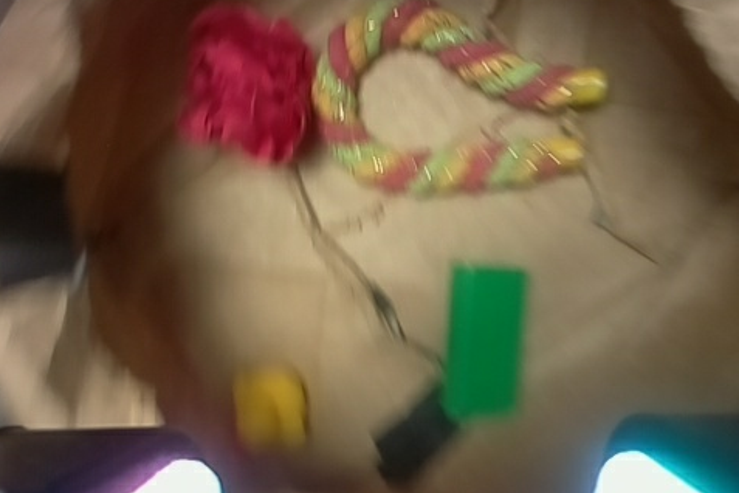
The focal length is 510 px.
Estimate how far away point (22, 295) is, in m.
0.14
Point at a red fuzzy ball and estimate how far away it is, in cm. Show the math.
Position in the image: (245, 81)
Opposite edges: (188, 75), (310, 91)
Apparent span = √((310 - 188)² + (91 - 75)²) = 123 px
True span ≈ 4.4 cm
Distance = focal length · true span / apparent span = 510 · 4.4 / 123 = 18.2 cm
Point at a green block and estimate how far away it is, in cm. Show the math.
Position in the image: (485, 340)
Opposite edges: (446, 341), (520, 347)
Apparent span = √((520 - 446)² + (347 - 341)²) = 74 px
True span ≈ 3.1 cm
Distance = focal length · true span / apparent span = 510 · 3.1 / 74 = 21.4 cm
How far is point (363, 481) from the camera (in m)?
0.24
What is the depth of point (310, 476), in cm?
24.1
